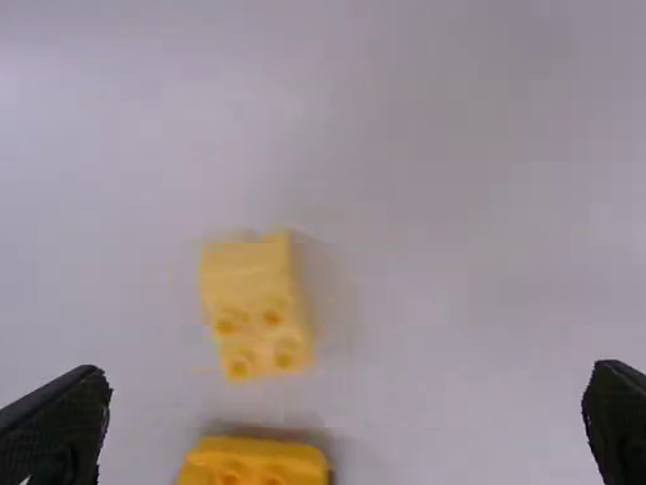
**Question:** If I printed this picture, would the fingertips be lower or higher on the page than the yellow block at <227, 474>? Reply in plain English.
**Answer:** In the picture, the fingertips appear higher than the yellow block at <227, 474>.

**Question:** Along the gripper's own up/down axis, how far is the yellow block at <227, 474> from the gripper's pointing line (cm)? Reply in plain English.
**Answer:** In the wrist view, the vertical jog that puts the tool tip in line with the yellow block at <227, 474> is 8.8cm down.

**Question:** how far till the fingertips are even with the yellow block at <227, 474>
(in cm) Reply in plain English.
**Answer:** The forward offset of the yellow block at <227, 474> from the gripper's fingertips along the approach axis is 4.6cm.

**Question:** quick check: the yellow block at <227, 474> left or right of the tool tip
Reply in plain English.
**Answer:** With respect to the fingers, the yellow block at <227, 474> is located on the left.

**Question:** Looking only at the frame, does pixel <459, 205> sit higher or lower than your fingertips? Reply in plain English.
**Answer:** Pixel <459, 205> is higher in the frame.

